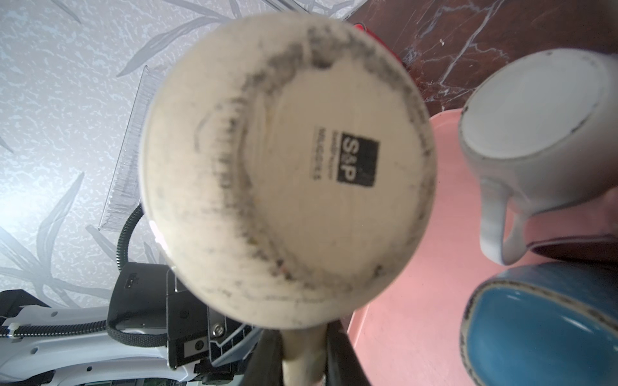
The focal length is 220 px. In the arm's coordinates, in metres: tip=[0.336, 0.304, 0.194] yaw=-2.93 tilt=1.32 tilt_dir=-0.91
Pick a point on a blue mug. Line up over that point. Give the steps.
Blue mug: at (539, 323)
Going straight down, the gripper lands at: (492, 330)
Offset right in the image ≈ 0.058 m
Offset up in the image ≈ -0.003 m
Image right, in the arm's axes = (cos(yaw), sin(yaw)) = (cos(-2.93), sin(-2.93)) = (-0.978, -0.210)
Image up, in the arm's axes = (-sin(yaw), cos(yaw)) = (0.210, -0.978)
Move = offset right · image right + offset up · image up = 0.058 · (-0.978, -0.210) + (-0.003) · (0.210, -0.978) = (-0.057, -0.009) m
New position = tip + move = (0.336, 0.304) + (-0.057, -0.009) = (0.279, 0.295) m
Distance to move = √((-0.057)² + (-0.009)²) = 0.058 m
Lined up before the move (within 0.02 m)? 0.058 ≥ 0.02, so no
